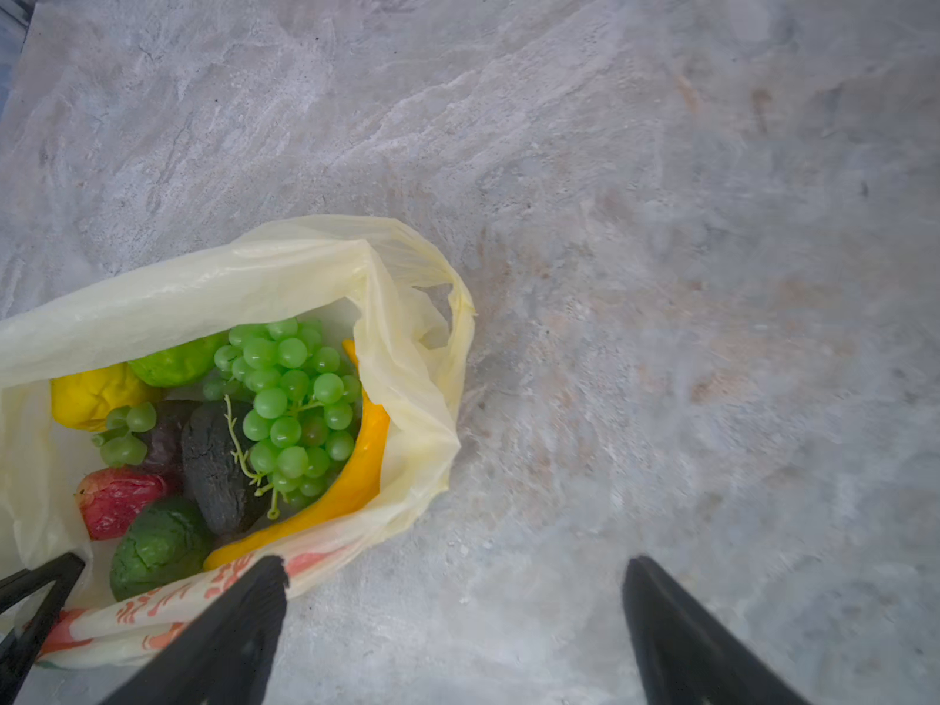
Along the gripper's pointing direction, the banana near column 348, row 483 lies ahead of the fingertips by 12.4 centimeters.
Counting only the direction the gripper points, the lemon near column 87, row 395 is ahead of the jaw tips by 16.4 centimeters.
To line the gripper up with the lemon near column 87, row 395, it needs to move 25.7 centimeters to the left.
